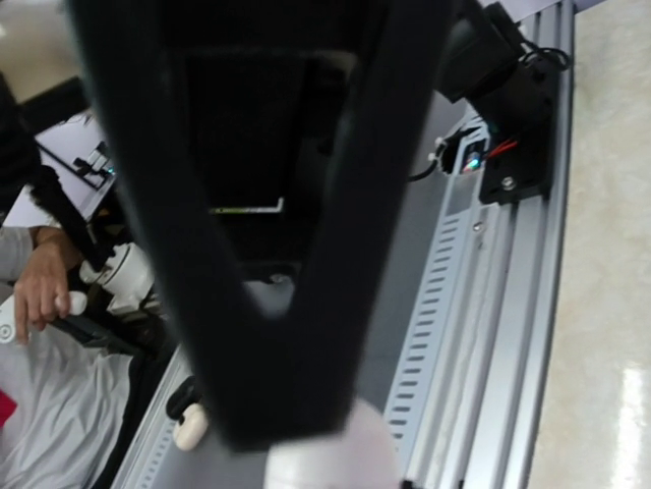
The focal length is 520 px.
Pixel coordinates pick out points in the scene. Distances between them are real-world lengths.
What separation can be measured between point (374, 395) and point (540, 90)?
12.62 inches

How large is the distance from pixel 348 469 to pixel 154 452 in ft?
2.121

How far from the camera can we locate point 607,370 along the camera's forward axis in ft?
0.942

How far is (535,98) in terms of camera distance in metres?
0.447

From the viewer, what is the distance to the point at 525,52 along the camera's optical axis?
1.350 feet

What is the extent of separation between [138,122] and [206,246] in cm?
1.8

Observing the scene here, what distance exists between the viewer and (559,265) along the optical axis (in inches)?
14.47

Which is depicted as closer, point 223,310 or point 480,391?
point 223,310

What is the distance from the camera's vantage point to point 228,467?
505 millimetres

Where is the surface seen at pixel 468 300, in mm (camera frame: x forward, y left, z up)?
(407, -119, -44)

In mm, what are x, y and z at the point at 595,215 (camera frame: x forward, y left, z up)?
(363, -207, 22)

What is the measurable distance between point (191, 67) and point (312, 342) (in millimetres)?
81

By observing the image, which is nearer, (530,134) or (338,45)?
(338,45)

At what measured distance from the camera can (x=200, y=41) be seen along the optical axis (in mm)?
76

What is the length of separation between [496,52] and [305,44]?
37.0 centimetres

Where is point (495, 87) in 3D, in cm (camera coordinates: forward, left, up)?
(43.7, -15.6, 14.0)

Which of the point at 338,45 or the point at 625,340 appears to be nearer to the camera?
the point at 338,45

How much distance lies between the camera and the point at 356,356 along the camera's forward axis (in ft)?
0.203

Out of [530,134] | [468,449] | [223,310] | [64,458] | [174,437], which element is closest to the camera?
[223,310]

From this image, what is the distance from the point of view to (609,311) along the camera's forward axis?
0.309 metres

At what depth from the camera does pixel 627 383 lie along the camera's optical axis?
0.273m

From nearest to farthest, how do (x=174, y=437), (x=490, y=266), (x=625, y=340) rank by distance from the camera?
1. (x=625, y=340)
2. (x=490, y=266)
3. (x=174, y=437)

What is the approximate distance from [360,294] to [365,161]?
1.7cm
